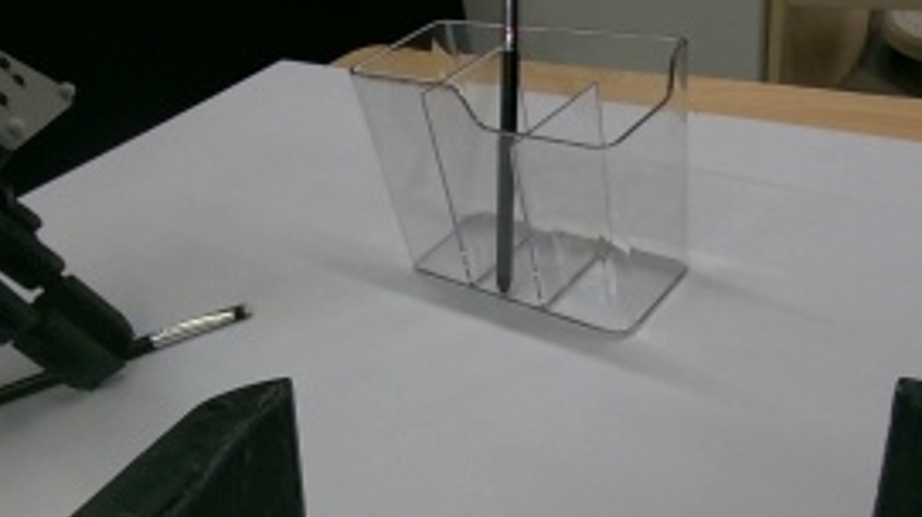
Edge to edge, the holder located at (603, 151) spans 13.2 cm.
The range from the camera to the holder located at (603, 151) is 25.0 cm.
